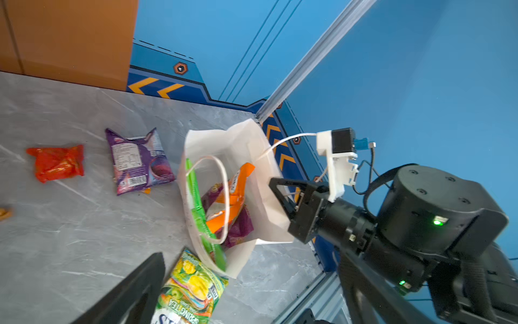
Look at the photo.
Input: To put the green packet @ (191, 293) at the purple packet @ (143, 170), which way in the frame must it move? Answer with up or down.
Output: up
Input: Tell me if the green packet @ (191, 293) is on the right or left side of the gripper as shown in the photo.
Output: left
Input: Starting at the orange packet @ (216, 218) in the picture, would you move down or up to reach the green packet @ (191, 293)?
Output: down
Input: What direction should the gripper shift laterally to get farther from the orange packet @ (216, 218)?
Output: right
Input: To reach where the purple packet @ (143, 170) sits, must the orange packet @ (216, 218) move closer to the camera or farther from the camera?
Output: farther
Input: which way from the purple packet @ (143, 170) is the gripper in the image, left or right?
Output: right
